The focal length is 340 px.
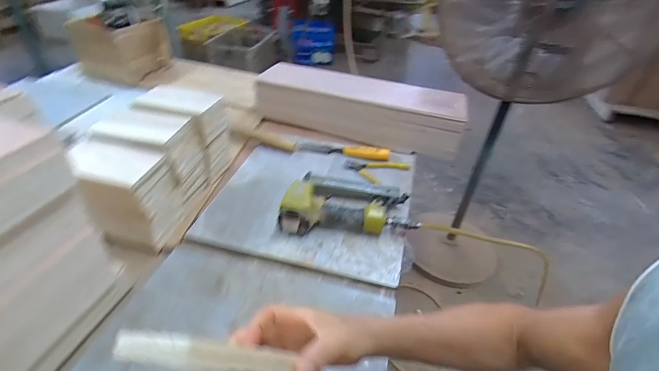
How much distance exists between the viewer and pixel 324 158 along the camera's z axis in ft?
2.726

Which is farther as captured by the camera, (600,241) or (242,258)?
(600,241)

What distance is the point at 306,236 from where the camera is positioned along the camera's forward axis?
63.3 cm

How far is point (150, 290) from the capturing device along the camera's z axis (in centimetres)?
51.9

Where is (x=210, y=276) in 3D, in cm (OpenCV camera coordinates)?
(-19.3, 14.8, 55.0)

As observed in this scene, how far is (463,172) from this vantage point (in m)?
1.879

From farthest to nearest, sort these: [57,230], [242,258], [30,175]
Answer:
1. [242,258]
2. [57,230]
3. [30,175]

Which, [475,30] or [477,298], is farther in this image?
[477,298]

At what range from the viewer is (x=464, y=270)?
4.581 feet

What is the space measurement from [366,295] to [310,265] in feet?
0.359

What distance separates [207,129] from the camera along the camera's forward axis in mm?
660

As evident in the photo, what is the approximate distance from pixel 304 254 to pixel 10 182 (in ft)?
1.332

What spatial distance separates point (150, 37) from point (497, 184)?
5.722 feet

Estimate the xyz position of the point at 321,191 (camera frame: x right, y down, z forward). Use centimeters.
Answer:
(-1.7, 1.3, 71.7)

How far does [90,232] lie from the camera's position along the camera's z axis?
42.8 centimetres

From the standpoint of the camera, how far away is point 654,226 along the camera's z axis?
1.693m

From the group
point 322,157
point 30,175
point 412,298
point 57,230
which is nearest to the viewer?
point 30,175

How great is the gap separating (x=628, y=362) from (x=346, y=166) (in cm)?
62.1

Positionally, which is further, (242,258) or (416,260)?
(416,260)

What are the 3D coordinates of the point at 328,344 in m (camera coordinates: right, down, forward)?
(-0.001, 0.148, 0.315)

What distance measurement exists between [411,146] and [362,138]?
12.9 cm

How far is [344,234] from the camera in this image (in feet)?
2.094

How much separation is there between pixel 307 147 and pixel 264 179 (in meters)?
0.169
